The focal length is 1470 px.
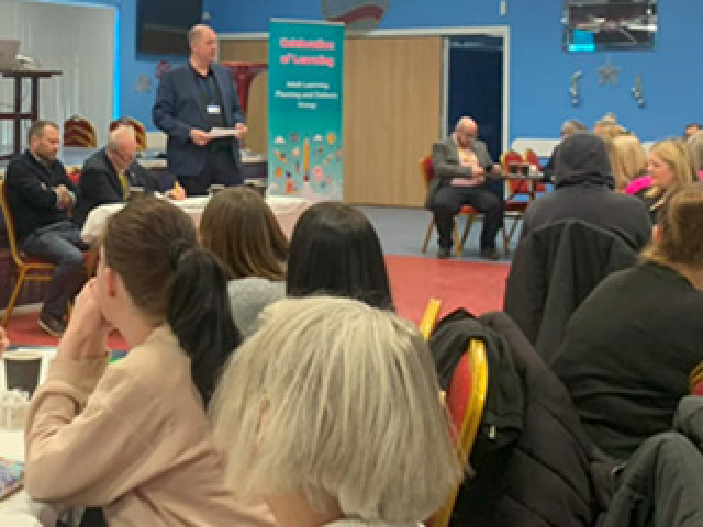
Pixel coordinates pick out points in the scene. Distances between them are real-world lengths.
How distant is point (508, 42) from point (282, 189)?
7.57 m

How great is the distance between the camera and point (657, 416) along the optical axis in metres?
3.48

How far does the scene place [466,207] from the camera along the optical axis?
13728 millimetres

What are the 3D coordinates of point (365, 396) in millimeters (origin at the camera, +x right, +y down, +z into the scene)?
(16, 148, 1640)

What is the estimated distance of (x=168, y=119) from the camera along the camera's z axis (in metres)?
9.67

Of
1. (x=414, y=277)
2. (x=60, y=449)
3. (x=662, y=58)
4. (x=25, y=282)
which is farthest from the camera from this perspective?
(x=662, y=58)

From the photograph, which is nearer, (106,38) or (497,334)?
(497,334)

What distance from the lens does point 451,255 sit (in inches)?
514

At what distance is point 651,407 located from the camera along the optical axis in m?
3.50

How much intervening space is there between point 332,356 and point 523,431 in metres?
1.17

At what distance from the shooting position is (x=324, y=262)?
3602 mm

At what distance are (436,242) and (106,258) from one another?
11591 mm

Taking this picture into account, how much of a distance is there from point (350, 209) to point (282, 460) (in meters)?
2.15

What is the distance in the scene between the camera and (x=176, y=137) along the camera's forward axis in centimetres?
969

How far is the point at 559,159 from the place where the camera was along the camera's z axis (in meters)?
5.52

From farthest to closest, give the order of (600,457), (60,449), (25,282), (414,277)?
(414,277), (25,282), (600,457), (60,449)

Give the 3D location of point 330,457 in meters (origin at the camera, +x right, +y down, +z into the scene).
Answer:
(-0.02, 0.21, 1.61)

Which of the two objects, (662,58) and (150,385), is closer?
(150,385)

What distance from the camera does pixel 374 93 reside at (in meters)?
18.5

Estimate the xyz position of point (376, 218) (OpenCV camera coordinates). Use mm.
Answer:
(273, -503, 16708)

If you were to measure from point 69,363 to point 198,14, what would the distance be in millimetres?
15957

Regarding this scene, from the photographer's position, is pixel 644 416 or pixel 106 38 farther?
pixel 106 38

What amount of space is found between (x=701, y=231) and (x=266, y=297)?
3.53 feet
